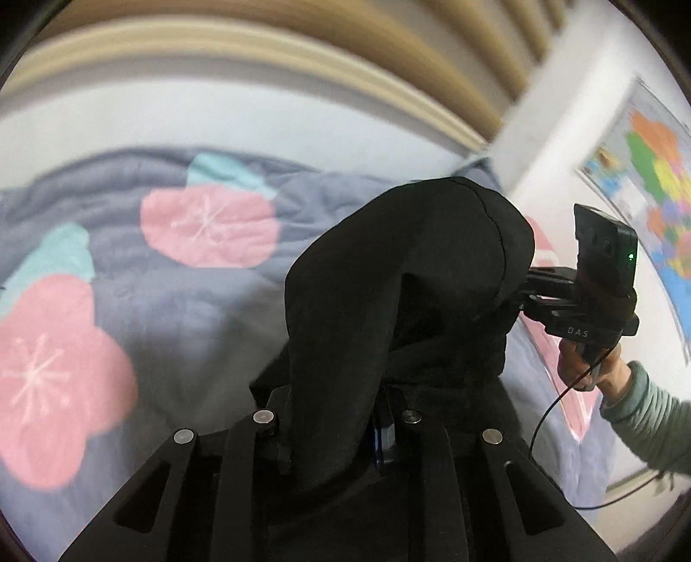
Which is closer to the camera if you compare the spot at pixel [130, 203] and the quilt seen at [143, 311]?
the quilt seen at [143, 311]
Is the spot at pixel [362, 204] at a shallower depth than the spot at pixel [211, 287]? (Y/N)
N
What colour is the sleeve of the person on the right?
The sleeve is a greyish green.
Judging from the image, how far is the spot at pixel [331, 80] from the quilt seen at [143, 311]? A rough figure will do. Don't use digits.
five hundred three millimetres
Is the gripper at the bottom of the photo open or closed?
It looks mostly closed, with its fingers pinching the dark fabric between them.
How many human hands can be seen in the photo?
One hand.
